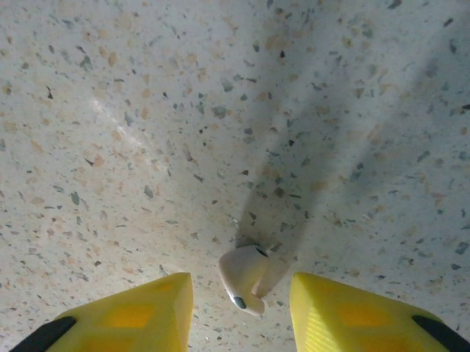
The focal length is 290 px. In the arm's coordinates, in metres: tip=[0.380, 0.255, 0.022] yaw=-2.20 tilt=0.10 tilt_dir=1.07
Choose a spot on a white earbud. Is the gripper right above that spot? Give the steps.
White earbud: pixel (242, 267)
Going straight down, the gripper lands at: (240, 285)
Error right in the picture ≈ 0.001 m
Error up in the picture ≈ 0.008 m
Picture right, in the arm's axes = (cos(yaw), sin(yaw)) = (cos(-2.20), sin(-2.20)) = (-0.589, -0.808)
Picture up, in the arm's axes = (-sin(yaw), cos(yaw)) = (0.808, -0.589)
Move = error right · picture right + error up · picture up = 0.001 · (-0.589, -0.808) + 0.008 · (0.808, -0.589) = (0.006, -0.006) m
New position = tip + move = (0.380, 0.255) + (0.006, -0.006) = (0.386, 0.249) m
Distance to move = √(0.006² + (-0.006)²) = 0.008 m
Lined up (within 0.02 m)? 0.008 < 0.02, so yes
